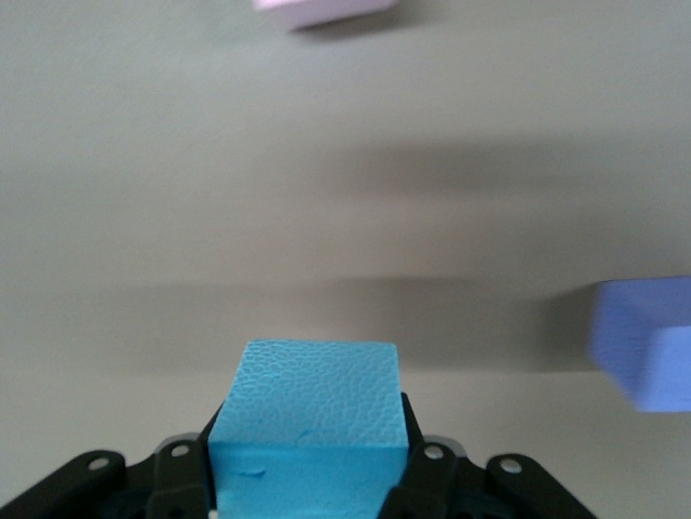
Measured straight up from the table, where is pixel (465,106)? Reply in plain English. Its height is 0 millimeters.
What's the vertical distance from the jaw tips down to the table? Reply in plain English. I'd estimate 130 millimeters.
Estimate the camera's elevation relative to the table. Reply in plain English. The camera is at 258 millimeters.
